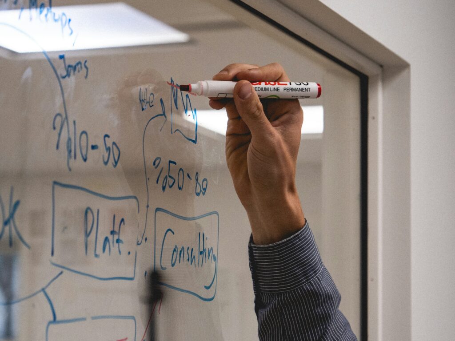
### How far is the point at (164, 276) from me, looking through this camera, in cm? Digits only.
70.9

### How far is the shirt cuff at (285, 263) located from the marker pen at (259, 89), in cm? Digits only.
17.2

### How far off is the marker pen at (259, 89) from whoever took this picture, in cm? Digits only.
69.7

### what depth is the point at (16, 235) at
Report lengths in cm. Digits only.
57.5

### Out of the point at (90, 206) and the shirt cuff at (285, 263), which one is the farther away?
shirt cuff at (285, 263)

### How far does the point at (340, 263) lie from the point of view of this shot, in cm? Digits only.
102.6

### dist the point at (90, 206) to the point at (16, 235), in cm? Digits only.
7.6

